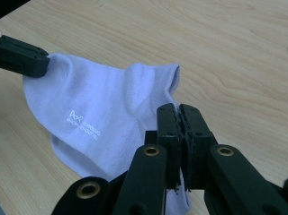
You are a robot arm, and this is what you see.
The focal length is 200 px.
**I want to know how far the sock at x=99, y=116 is from point x=156, y=90. Give it in cm.**
5.7

**Point x=141, y=123 closer than point x=64, y=46? (yes/no)**
Yes.

**distance from camera to the sock at x=99, y=116 (cm)?**
16.8

